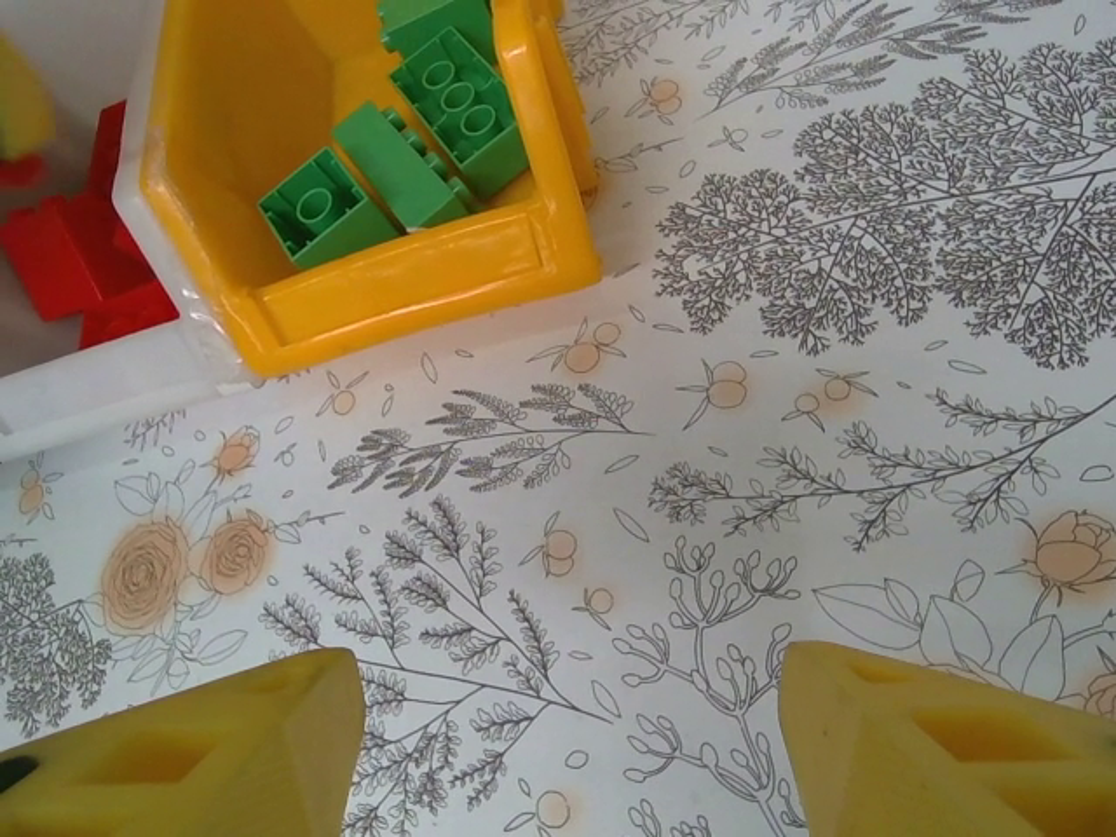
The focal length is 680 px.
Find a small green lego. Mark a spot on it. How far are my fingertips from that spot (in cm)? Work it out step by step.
Where the fingertips would meet: pixel (571, 677), depth ≈ 9.3 cm
Small green lego: pixel (447, 82), depth ≈ 24.5 cm
Ahead = object depth − fingertip depth = 24.5 − 9.3 = 15.2 cm
Right of the fingertips ≈ -4.3 cm
Down from the fingertips ≈ -15.7 cm
Distance = √(ahead² + right² + down²) = √(15.2² + (-4.3)² + (-15.7)²) = 22.3 cm
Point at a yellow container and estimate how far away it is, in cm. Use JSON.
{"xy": [257, 77], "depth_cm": 23.8}
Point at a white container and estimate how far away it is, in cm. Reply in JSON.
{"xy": [63, 393], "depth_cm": 23.2}
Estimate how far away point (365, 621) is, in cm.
21.3
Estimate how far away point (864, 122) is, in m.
0.22
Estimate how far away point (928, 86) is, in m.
0.21
